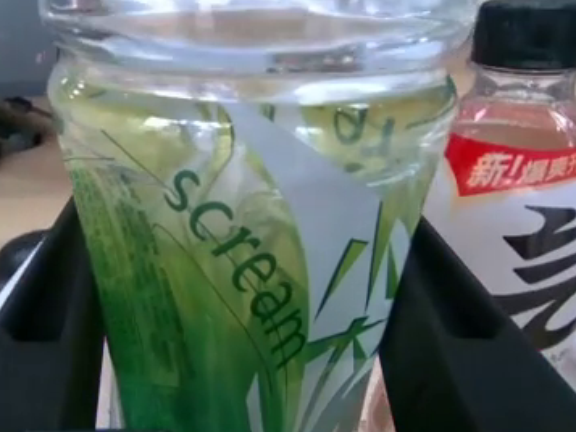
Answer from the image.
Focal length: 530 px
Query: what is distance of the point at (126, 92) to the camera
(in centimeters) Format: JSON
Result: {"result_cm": 7.0}
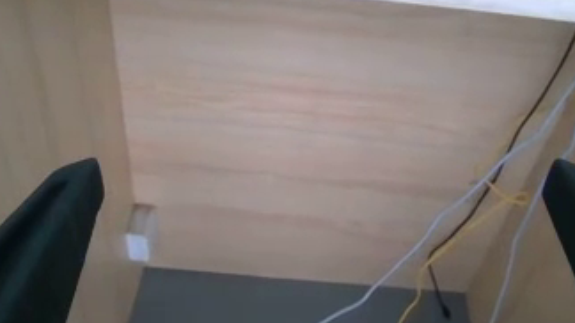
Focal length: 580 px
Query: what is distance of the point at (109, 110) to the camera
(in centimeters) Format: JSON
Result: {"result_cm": 94.5}
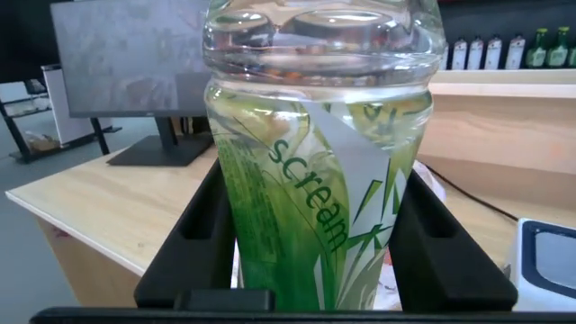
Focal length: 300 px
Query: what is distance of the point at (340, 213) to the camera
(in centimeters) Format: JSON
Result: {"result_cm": 8.1}
